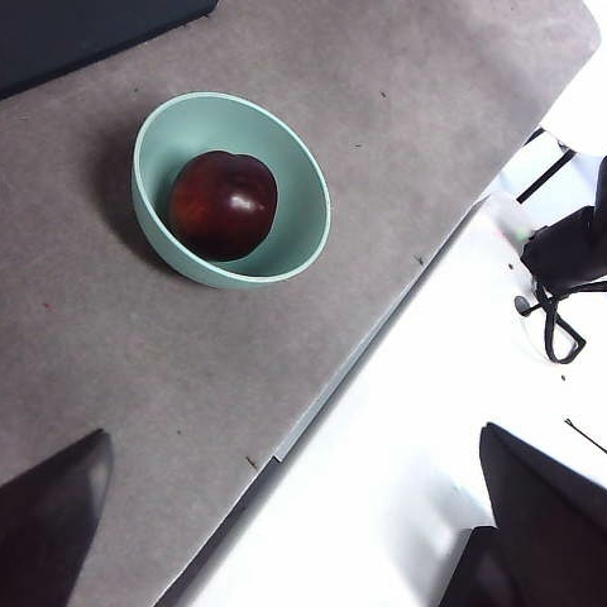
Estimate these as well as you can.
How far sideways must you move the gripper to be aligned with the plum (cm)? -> 4.3 centimetres to the left
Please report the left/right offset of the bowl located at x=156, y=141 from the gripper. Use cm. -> 8.1 centimetres to the left
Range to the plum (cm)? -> approx. 31.6 centimetres
